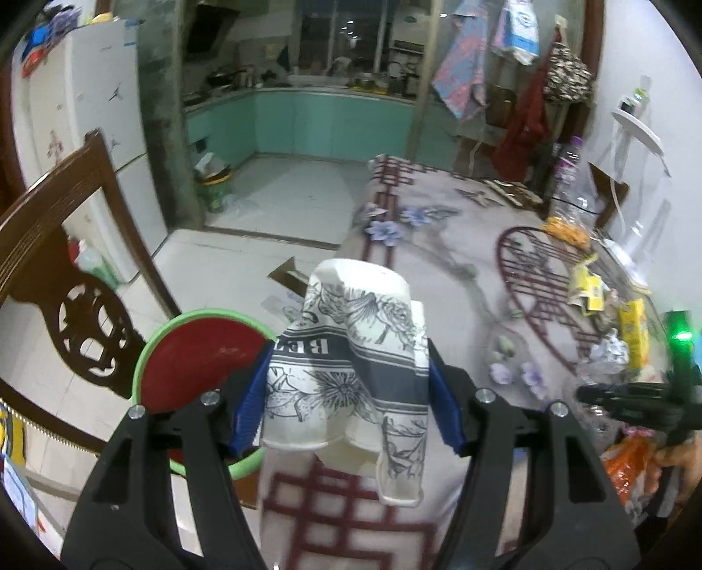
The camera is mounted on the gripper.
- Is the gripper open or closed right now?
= It is partly open, with its jaws closed around the printed paper item.
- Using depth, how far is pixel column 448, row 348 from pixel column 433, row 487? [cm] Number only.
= 15.4
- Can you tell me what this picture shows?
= A black gripper holds a crumpled white paper item with a floral print beside a cluttered dining table, with a red and green bin below and a kitchen with teal cabinets in the background.
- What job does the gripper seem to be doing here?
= It seems to be throwing a crumpled, floral-printed paper item into the bin.
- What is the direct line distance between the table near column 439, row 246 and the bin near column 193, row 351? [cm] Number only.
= 43.9
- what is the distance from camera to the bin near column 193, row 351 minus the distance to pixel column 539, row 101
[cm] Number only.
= -34.5
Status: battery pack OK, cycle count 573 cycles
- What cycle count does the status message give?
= 573 cycles
